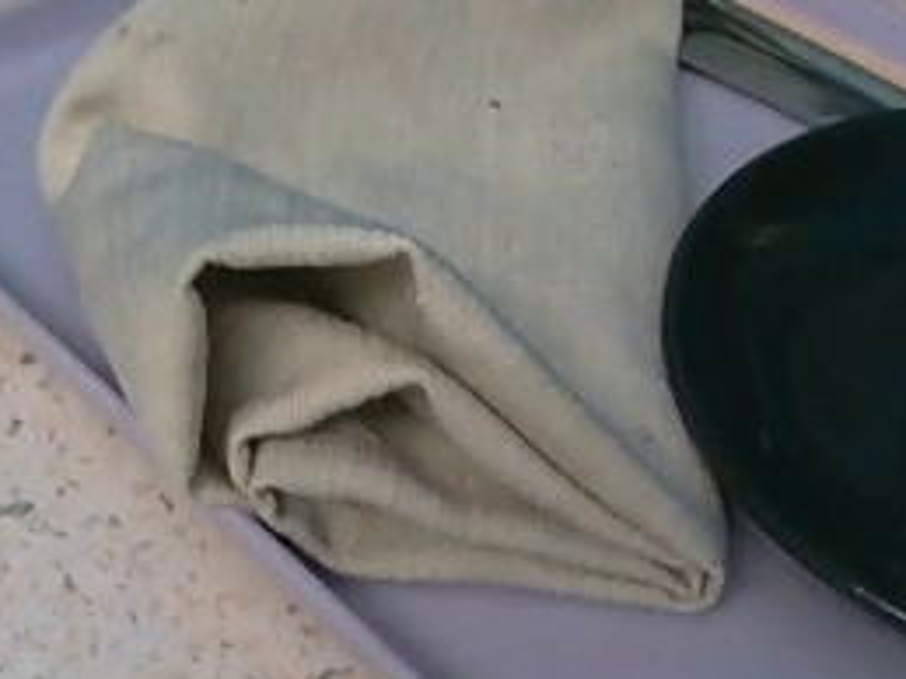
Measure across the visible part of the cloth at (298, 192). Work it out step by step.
Actual size ≈ 12.2 cm
Endpoints: (52, 205), (681, 174)
Apparent size = sqrt((681 - 52)^2 + (205 - 174)^2) = 630 px
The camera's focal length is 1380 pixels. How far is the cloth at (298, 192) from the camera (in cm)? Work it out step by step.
Depth = focal length * actual size / apparent size = 1380 * 12.2 / 630 = 26.7 cm
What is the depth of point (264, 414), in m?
0.20
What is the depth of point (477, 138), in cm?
28.3
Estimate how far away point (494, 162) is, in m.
0.28
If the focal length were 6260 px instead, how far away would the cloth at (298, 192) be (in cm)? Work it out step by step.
Depth = focal length * actual size / apparent size = 6260 * 12.2 / 630 = 121.2 cm
